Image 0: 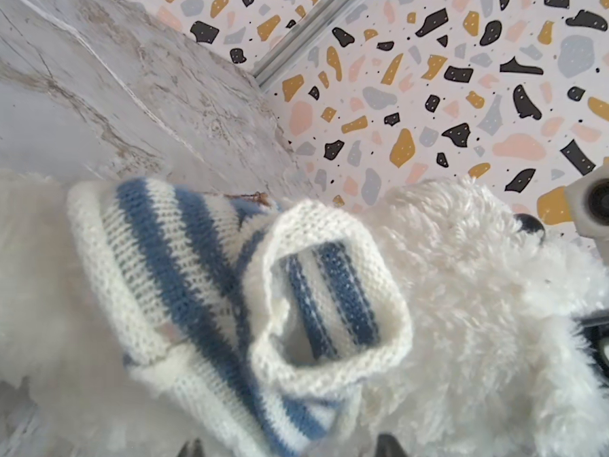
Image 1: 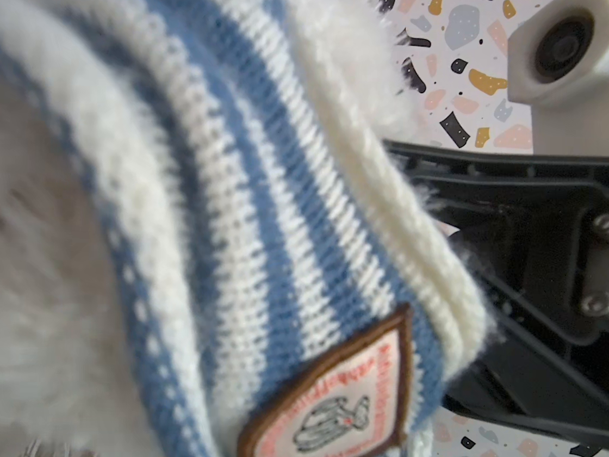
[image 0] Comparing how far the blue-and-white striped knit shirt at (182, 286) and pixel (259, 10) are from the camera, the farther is pixel (259, 10).
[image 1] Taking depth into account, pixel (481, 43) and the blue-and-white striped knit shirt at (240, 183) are 71.9 cm apart.
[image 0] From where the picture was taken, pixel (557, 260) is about 17.7 cm away.
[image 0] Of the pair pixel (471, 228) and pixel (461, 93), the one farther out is pixel (461, 93).
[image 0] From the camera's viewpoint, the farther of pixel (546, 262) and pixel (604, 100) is pixel (604, 100).
